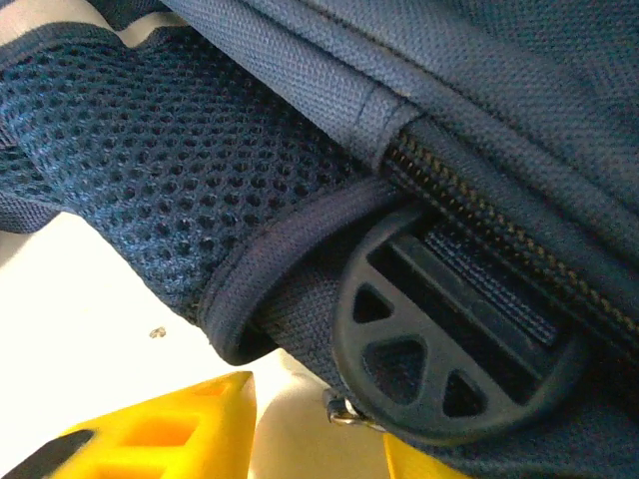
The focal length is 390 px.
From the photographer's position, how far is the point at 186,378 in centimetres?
10.6

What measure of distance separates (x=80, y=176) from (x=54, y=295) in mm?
73

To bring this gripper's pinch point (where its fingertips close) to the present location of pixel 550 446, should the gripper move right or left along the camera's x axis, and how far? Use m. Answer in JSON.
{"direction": "right", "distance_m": 0.032}

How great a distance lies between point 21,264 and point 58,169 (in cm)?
8.1

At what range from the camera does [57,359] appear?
0.116 metres

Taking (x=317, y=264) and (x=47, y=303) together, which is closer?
(x=317, y=264)

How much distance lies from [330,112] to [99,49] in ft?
0.169

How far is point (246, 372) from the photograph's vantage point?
3.49 inches

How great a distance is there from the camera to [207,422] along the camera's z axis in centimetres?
6.7

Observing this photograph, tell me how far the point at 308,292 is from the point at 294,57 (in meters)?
0.041

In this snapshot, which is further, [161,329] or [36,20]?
[161,329]

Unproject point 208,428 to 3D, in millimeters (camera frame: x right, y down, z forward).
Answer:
(-19, 31, 65)

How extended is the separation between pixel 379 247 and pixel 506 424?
3.1cm

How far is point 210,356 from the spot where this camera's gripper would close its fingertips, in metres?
0.034

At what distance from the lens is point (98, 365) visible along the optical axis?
0.113 m

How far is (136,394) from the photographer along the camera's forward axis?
0.353ft

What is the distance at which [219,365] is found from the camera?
0.106 metres

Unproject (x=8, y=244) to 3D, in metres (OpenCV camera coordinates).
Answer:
(-0.107, 0.001, 0.133)

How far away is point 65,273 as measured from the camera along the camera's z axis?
12.5 centimetres

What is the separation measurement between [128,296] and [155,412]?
0.186 ft

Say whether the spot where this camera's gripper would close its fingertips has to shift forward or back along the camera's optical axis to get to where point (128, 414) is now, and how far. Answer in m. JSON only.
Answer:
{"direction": "back", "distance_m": 0.023}

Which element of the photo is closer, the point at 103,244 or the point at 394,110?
the point at 394,110

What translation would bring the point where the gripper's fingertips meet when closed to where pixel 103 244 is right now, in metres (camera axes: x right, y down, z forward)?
(-0.070, -0.035, 0.033)

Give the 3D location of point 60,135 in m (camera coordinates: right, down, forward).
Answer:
(-0.047, -0.020, 0.071)

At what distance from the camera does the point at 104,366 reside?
0.368 ft
